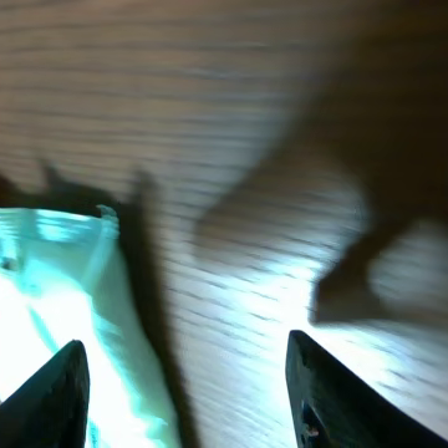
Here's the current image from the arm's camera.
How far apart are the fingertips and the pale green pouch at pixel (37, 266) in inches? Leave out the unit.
2.0
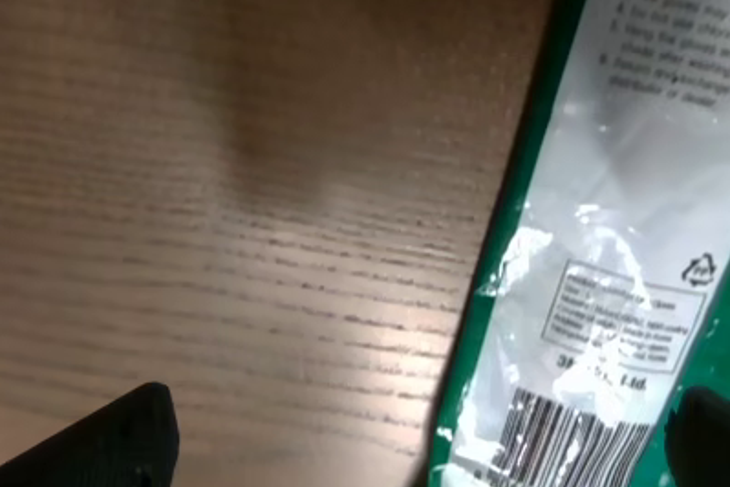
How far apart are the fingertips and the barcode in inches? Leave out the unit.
3.0
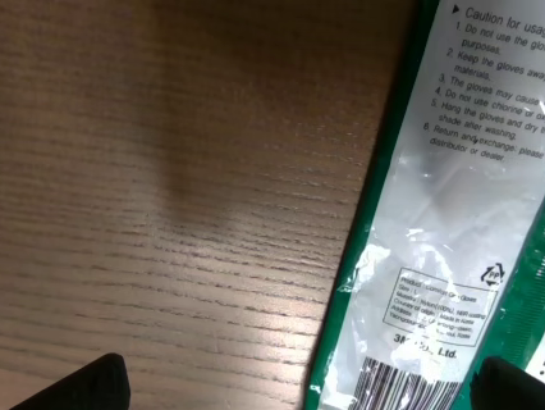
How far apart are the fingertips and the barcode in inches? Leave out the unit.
3.2
